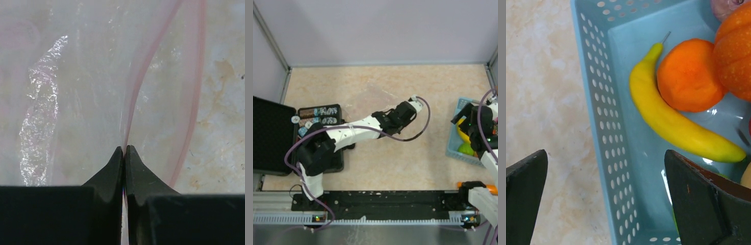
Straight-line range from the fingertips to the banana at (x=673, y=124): 0.108 m.
